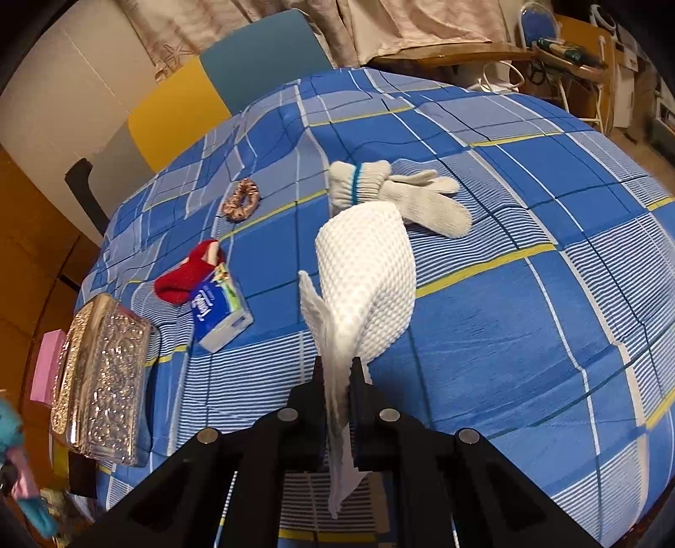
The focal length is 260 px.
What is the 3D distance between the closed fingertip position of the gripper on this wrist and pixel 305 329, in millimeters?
69

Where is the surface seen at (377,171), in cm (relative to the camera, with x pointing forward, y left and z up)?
(19.4, -3.4, 10.0)

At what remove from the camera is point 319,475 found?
13.0cm

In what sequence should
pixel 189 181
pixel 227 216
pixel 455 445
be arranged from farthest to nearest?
pixel 189 181 > pixel 227 216 > pixel 455 445

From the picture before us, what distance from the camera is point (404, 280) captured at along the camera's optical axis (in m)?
0.129

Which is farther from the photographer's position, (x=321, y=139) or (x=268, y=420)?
(x=321, y=139)

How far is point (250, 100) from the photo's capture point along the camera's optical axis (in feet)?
2.136

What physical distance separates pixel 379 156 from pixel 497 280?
19.3cm

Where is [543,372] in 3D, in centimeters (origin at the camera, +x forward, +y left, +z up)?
(11.1, -12.2, -4.5)

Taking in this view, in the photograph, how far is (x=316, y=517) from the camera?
0.376 ft

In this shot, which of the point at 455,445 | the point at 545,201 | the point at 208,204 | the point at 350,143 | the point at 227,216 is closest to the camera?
the point at 455,445

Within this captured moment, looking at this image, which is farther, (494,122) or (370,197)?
(494,122)

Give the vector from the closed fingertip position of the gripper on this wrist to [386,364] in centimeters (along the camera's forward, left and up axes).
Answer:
(2.7, -3.1, -0.7)

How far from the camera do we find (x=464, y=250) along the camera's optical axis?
174 millimetres

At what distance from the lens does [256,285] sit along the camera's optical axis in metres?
0.241

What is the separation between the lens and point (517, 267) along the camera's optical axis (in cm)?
15.0

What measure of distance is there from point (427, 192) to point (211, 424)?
25.6cm

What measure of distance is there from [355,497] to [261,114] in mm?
611

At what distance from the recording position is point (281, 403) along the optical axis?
0.168 metres

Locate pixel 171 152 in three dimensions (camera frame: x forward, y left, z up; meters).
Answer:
(0.714, 0.607, 0.526)

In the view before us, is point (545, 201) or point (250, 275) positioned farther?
point (250, 275)

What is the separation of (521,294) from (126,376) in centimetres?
34.8

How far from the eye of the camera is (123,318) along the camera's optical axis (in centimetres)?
21.1

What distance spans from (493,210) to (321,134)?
10.15 inches

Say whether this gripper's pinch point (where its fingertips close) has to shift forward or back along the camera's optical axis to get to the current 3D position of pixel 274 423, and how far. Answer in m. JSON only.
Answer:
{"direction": "back", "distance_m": 0.059}

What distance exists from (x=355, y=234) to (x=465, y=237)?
0.329 ft

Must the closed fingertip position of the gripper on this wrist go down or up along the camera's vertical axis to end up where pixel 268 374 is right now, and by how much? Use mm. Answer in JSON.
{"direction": "down", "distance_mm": 24}
